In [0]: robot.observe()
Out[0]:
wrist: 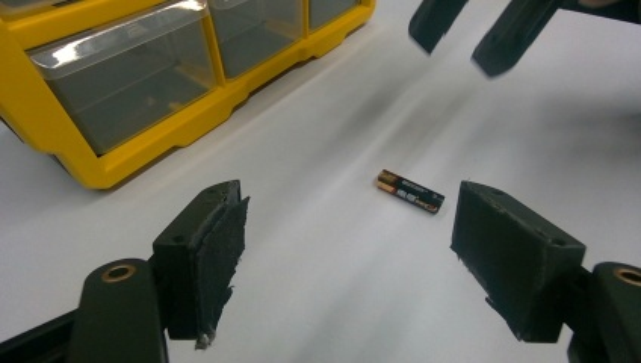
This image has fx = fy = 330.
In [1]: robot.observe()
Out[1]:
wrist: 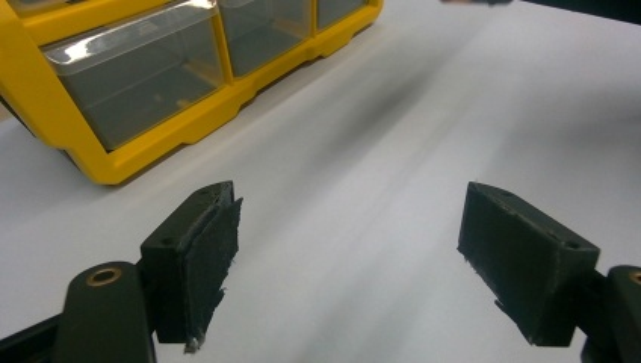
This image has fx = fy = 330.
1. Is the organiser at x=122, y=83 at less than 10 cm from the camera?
No.
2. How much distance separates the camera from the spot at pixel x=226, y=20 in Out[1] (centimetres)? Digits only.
25.8
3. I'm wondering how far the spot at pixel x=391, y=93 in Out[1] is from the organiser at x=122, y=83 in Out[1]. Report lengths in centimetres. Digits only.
24.0
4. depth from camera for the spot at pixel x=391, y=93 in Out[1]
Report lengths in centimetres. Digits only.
33.9
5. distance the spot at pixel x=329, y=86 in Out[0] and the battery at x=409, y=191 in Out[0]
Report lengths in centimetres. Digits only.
15.8
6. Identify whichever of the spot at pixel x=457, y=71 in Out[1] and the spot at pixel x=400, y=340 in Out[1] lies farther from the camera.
spot at pixel x=457, y=71 in Out[1]
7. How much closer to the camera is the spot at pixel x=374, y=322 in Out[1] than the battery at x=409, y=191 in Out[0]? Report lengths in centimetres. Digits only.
4.9
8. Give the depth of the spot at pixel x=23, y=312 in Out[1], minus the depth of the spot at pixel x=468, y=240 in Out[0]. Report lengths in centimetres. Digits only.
9.4
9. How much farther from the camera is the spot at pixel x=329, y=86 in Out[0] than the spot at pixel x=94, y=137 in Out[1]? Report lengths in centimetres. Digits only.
13.0
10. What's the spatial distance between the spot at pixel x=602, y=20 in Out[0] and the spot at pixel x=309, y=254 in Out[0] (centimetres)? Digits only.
55.0
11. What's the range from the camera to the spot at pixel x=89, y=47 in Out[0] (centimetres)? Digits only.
18.9
